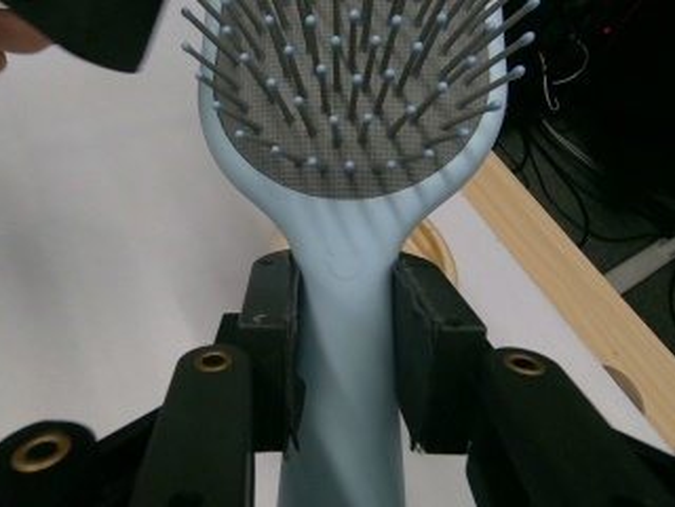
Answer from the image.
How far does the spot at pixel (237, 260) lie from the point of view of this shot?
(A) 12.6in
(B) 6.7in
(A)

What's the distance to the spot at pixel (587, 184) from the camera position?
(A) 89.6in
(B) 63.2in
(B)

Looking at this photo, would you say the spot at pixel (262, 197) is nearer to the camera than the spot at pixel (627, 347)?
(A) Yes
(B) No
(A)

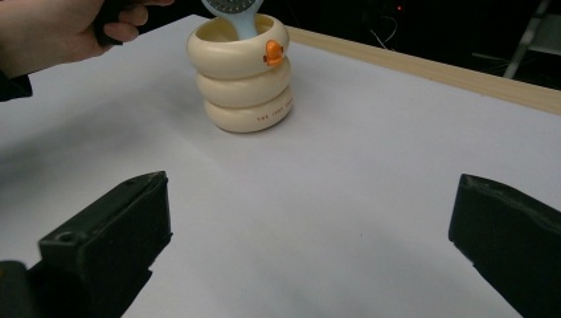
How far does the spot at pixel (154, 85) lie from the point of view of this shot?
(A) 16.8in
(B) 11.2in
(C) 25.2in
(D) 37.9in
(A)

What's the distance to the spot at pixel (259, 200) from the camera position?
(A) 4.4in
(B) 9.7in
(B)

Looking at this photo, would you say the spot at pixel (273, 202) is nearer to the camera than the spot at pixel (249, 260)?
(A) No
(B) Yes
(A)

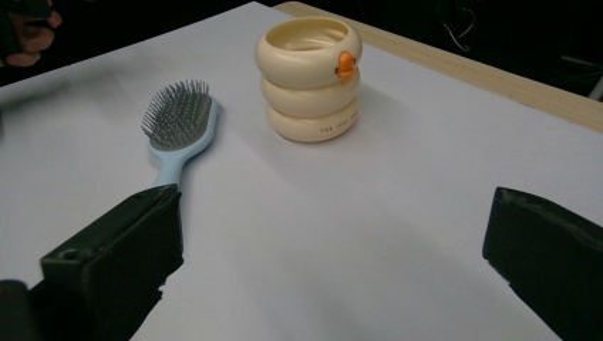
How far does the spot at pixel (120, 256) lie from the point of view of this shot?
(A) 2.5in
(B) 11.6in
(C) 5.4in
(A)

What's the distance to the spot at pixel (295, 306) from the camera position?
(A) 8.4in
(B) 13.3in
(A)

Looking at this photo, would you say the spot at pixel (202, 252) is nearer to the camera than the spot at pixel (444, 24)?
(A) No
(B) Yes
(B)

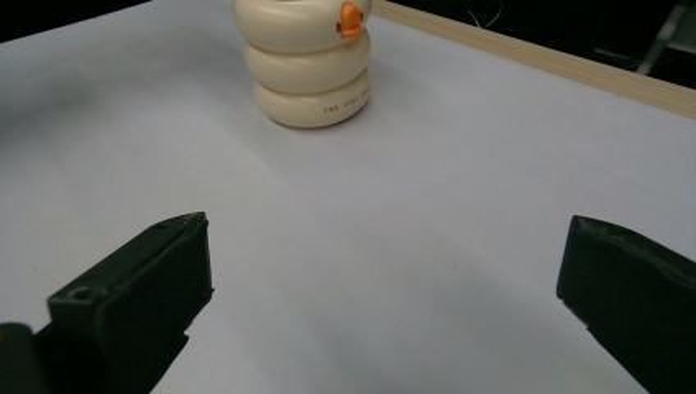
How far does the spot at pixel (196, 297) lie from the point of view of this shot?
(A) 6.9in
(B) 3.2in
(B)

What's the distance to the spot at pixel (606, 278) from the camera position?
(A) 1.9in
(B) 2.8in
(B)

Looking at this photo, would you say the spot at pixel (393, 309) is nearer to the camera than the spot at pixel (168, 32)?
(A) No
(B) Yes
(B)

